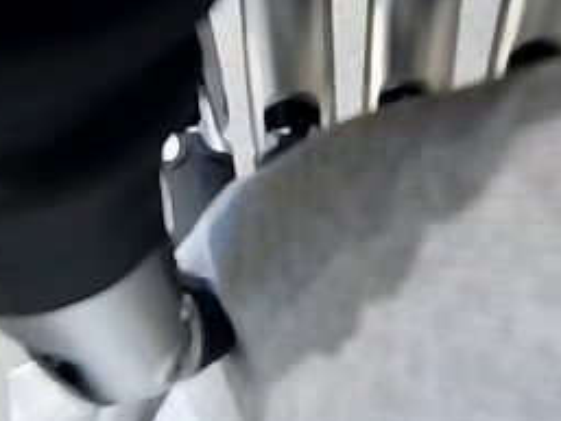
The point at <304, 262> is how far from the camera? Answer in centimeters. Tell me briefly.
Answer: The distance between the lens and the point at <304, 262> is 11.5 centimeters.
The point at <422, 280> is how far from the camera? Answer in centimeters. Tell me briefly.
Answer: The distance between the lens and the point at <422, 280> is 9.9 centimeters.
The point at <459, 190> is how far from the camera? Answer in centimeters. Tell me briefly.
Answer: The distance between the lens and the point at <459, 190> is 9.7 centimeters.
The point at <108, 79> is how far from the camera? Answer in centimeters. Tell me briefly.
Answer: The distance between the lens and the point at <108, 79> is 6.8 centimeters.
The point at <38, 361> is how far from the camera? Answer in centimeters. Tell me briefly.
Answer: The distance between the lens and the point at <38, 361> is 10.0 centimeters.
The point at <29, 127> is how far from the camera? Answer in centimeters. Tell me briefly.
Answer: The distance between the lens and the point at <29, 127> is 6.7 centimeters.
